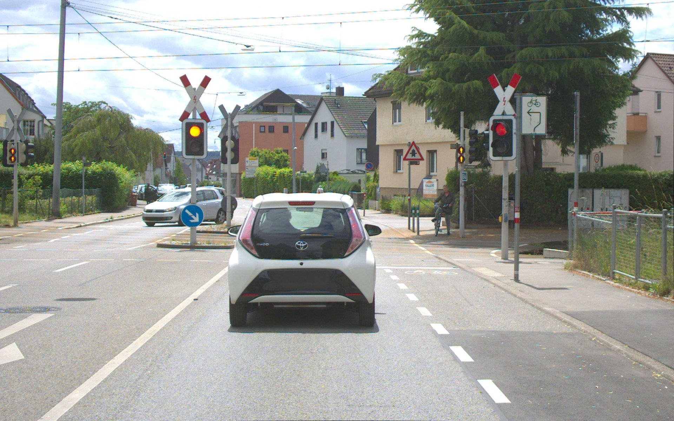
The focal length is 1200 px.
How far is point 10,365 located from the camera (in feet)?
33.8

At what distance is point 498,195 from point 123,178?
32.2 meters

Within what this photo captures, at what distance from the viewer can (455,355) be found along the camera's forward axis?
1111 cm

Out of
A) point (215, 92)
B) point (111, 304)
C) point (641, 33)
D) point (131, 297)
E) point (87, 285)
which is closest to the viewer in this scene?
point (111, 304)

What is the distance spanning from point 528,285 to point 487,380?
9.77 m

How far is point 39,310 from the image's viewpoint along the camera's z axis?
1483cm

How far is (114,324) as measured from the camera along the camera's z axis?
43.7 ft

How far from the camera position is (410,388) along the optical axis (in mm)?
9182

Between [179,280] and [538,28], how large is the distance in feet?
75.8

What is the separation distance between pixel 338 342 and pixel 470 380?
8.54 ft

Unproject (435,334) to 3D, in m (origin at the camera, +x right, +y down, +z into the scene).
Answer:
(1.06, 1.35, 12.65)

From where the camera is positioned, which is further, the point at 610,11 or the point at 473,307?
the point at 610,11

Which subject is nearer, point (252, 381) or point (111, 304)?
point (252, 381)

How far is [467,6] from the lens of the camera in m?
39.9

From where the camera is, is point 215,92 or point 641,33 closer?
point 215,92

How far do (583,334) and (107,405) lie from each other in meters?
6.28

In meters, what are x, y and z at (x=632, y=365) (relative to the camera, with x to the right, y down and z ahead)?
(2.64, 1.40, 10.65)

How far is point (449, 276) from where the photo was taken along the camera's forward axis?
21651mm

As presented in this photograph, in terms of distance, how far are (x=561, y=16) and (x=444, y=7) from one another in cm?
432

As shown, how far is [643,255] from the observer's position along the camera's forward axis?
69.9ft

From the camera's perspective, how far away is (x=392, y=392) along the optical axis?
9.04 m

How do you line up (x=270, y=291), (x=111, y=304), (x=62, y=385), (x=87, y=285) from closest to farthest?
(x=62, y=385) → (x=270, y=291) → (x=111, y=304) → (x=87, y=285)

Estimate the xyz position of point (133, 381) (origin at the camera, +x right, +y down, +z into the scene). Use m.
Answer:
(-1.60, 1.38, 9.56)
